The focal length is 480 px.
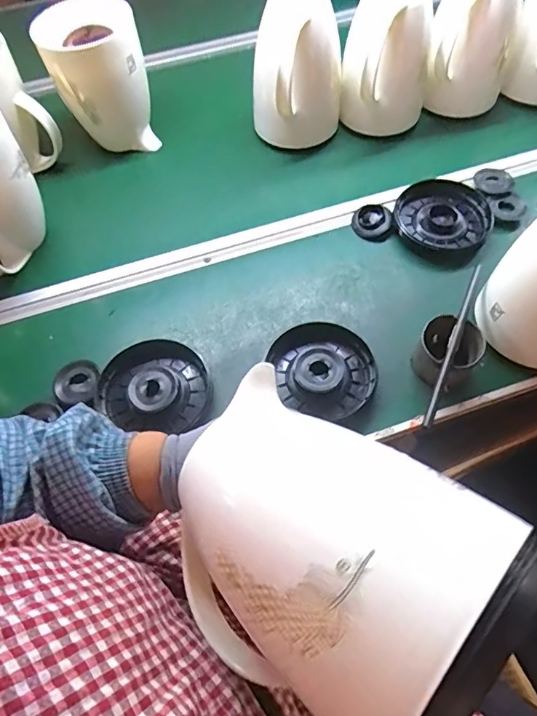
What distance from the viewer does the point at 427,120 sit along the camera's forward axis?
0.82 m

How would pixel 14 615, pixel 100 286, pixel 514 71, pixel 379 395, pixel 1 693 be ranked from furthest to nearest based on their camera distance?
1. pixel 514 71
2. pixel 100 286
3. pixel 379 395
4. pixel 14 615
5. pixel 1 693

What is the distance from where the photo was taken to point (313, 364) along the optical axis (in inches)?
23.25

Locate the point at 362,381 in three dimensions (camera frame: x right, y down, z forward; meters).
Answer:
(0.117, 0.030, 0.601)

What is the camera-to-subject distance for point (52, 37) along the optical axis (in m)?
0.66

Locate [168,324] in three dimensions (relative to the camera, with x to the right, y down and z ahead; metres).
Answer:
(-0.134, -0.044, 0.642)

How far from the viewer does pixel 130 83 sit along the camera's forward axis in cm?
68.4

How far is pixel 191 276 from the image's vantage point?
678mm

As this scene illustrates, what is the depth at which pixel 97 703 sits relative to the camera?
220mm

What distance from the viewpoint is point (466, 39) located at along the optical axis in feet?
2.37

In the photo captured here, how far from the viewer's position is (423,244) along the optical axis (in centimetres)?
69.2

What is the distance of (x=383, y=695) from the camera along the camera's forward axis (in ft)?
0.67

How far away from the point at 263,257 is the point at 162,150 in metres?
0.28

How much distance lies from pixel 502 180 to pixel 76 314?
2.159 feet

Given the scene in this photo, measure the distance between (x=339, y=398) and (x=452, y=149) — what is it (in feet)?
1.73

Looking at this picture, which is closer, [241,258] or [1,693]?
[1,693]

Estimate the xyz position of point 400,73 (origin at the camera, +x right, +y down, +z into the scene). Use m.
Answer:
(0.201, -0.433, 0.729)

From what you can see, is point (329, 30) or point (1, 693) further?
point (329, 30)

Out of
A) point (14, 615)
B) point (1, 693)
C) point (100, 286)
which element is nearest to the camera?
point (1, 693)

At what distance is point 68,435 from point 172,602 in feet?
0.46

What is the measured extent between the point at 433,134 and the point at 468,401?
1.646 feet

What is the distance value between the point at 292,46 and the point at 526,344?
0.50 meters

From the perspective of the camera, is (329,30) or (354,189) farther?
(354,189)
